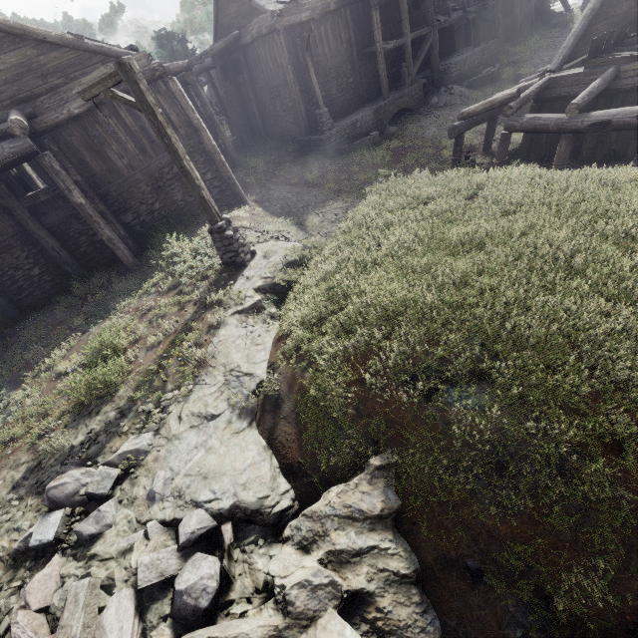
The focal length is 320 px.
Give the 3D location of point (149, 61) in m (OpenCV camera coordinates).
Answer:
(-5.91, -8.96, 11.09)

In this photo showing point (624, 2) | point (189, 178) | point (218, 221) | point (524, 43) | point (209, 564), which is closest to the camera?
point (209, 564)

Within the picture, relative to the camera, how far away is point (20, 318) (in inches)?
455

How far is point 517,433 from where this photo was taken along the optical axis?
3.61 metres

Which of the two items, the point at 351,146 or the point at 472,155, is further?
the point at 351,146

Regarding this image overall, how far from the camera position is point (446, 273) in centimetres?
504

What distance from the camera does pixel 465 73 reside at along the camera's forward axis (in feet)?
72.6

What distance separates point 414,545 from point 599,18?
797 inches

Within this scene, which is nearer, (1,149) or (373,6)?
(1,149)

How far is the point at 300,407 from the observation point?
16.9 feet

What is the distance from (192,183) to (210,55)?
18.1m

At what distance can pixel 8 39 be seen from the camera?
9312mm

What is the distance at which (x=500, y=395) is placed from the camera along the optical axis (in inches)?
149

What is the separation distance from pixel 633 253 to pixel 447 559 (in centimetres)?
451

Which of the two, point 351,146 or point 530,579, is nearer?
point 530,579

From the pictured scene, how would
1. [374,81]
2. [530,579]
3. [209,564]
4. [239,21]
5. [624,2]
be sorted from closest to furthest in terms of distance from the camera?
[530,579]
[209,564]
[624,2]
[239,21]
[374,81]

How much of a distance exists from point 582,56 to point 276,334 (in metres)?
17.7

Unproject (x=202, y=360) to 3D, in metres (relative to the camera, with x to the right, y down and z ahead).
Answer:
(-2.36, 0.84, 6.49)

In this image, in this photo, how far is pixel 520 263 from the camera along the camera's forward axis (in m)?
4.80

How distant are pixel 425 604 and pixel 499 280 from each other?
163 inches

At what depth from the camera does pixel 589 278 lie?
13.8ft

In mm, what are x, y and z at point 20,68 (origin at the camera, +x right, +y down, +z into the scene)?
(-9082, -7626, 9703)

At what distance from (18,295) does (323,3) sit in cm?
2144
